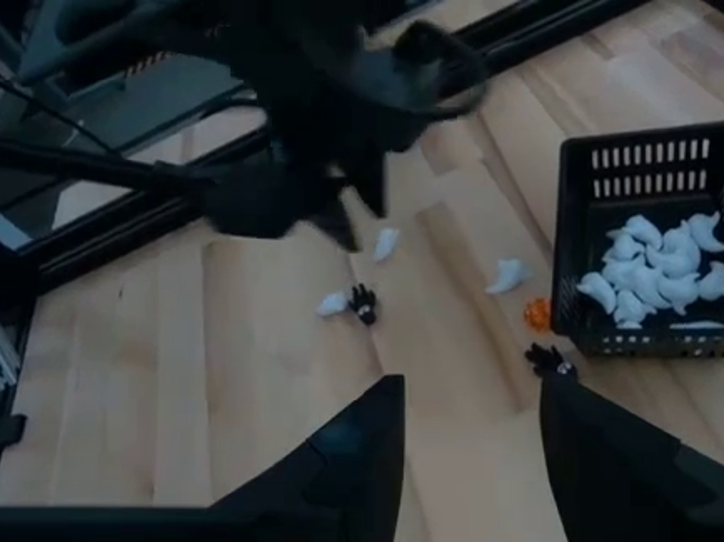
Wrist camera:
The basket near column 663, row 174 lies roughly 32.3cm from the fingertips.
